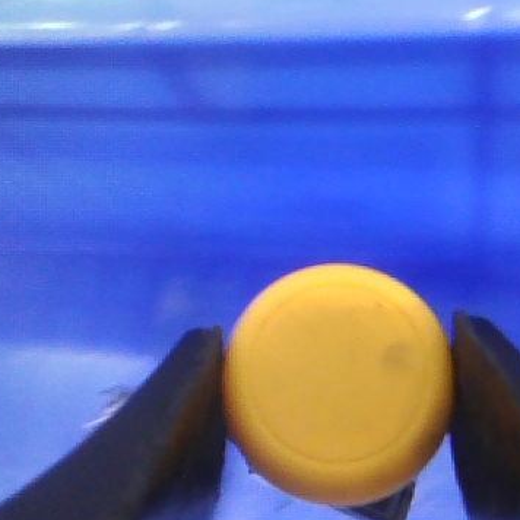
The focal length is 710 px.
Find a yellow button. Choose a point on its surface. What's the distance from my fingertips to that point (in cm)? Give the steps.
Where the fingertips would meet: at (338, 376), depth ≈ 11.7 cm
Yellow button: at (339, 361), depth ≈ 10.6 cm
Forward = object depth - fingertip depth = 10.6 - 11.7 = -1.1 cm
Right of the fingertips ≈ 0.0 cm
Down from the fingertips ≈ -0.5 cm
Distance = sqrt(forward^2 + right^2 + down^2) = sqrt((-1.1)^2 + 0.0^2 + (-0.5)^2) = 1.2 cm
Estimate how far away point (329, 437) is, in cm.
10.1
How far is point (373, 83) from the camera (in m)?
0.15
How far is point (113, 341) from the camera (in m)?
0.28
